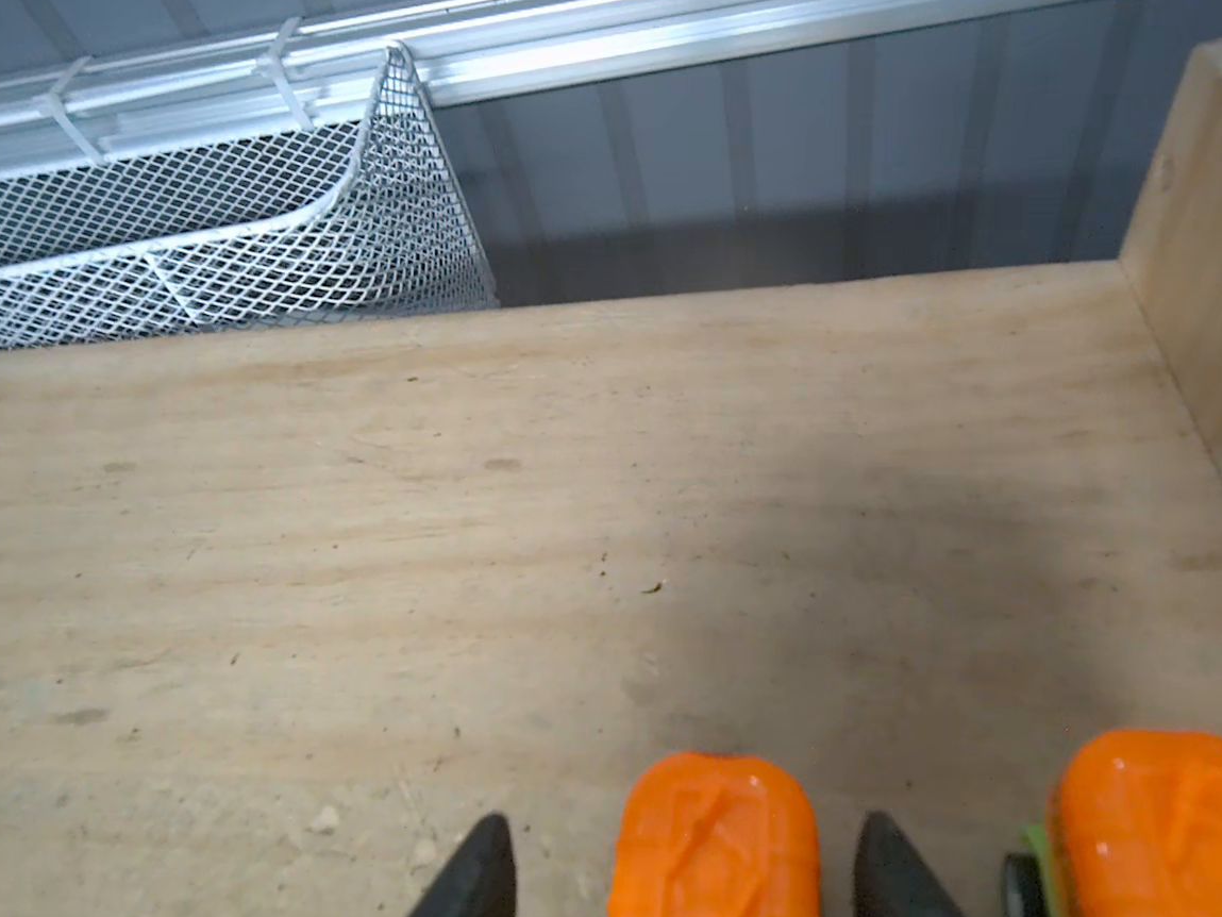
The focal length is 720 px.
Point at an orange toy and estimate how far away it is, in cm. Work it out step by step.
Pixel: (718, 847)
Endpoints: (608, 904), (820, 911)
Span in the image = √((820 − 608)² + (911 − 904)²) = 212 px
Real span ≈ 2.4 cm
Distance = focal length × real span ÷ span in the image = 720 × 2.4 ÷ 212 = 8.2 cm
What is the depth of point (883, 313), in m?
0.185
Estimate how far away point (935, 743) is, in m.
0.121
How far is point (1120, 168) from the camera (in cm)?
35.8
